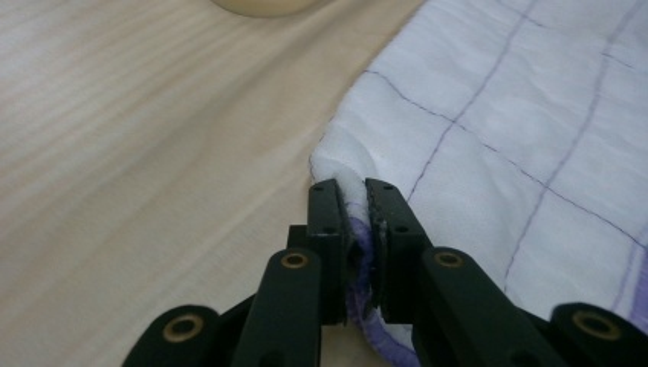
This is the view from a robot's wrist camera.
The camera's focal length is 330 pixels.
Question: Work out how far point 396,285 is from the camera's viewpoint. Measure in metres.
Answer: 0.076 m

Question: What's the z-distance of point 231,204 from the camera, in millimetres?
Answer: 122 mm

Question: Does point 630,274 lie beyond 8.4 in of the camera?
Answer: nope

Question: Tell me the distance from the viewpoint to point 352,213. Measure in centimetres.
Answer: 9.3 cm

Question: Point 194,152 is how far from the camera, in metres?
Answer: 0.130 m

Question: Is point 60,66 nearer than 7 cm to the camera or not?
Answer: nope

